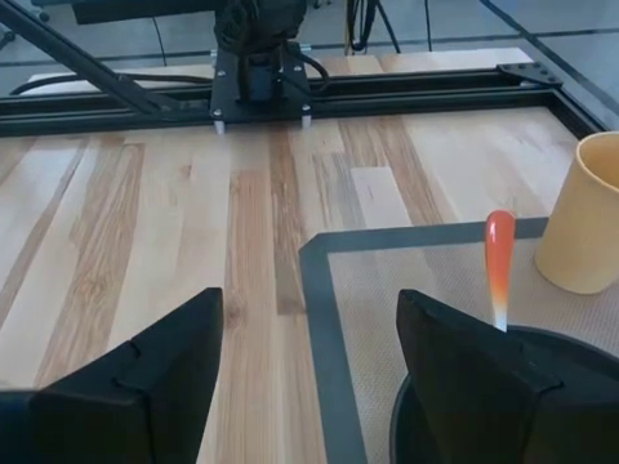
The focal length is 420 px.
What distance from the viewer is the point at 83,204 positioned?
0.41 m

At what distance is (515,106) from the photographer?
0.55m

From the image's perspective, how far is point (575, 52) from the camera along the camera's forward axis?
275.1 centimetres

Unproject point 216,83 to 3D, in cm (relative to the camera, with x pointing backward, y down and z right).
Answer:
(-53.8, -19.4, -12.3)

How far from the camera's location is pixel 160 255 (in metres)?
0.37

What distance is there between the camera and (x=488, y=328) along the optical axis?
0.278 ft

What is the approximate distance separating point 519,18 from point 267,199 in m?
3.45

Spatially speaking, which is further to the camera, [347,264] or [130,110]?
[130,110]

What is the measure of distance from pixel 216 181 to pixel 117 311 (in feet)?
0.58

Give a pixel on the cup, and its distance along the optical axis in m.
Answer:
(618,212), 0.282 m

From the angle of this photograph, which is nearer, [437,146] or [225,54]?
[437,146]

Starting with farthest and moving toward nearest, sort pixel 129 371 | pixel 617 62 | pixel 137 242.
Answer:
pixel 617 62, pixel 137 242, pixel 129 371

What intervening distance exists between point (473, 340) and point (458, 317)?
1.2cm

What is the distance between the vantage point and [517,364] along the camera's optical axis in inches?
2.72

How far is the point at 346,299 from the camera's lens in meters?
0.34

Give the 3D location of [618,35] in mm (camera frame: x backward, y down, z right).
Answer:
(-2910, -1279, 1997)

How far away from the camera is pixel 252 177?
44.6cm

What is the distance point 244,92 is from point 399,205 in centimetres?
23.6
